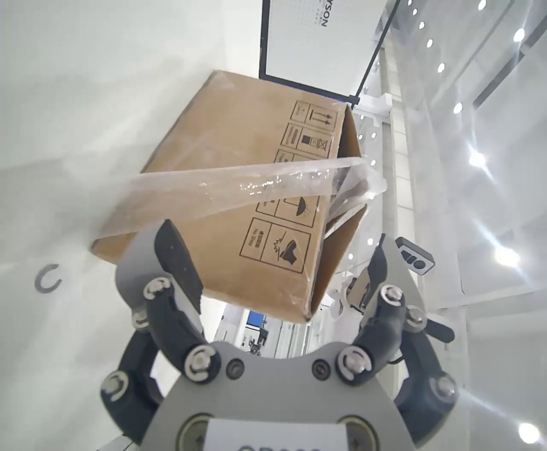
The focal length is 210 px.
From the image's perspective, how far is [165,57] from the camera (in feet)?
0.515

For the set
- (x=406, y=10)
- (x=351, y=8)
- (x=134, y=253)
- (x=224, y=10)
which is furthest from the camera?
(x=406, y=10)

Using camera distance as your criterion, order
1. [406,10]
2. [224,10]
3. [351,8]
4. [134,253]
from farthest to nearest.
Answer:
1. [406,10]
2. [351,8]
3. [224,10]
4. [134,253]

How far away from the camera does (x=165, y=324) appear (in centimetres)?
6.6

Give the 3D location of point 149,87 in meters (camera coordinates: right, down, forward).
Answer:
(-0.101, -0.108, 0.152)

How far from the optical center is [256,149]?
0.188m

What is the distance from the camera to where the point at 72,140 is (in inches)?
4.31

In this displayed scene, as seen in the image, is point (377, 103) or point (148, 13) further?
point (377, 103)

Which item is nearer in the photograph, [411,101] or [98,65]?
[98,65]

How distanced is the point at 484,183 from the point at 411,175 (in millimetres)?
2182

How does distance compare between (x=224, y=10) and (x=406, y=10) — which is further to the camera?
(x=406, y=10)

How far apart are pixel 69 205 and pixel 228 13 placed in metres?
0.262

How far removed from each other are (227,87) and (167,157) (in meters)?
0.109

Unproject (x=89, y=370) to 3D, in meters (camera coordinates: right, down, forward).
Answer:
(-0.167, 0.129, 0.166)

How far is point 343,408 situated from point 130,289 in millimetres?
80

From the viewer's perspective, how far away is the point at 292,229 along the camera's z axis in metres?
0.160

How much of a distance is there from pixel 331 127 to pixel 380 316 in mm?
195

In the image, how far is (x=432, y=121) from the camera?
599.3cm

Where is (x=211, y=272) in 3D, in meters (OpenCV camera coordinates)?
(-0.046, 0.032, 0.140)

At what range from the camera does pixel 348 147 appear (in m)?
0.228

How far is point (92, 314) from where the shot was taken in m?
0.157

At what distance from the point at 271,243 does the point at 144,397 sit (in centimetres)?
10.8

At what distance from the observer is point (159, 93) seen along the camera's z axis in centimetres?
16.4
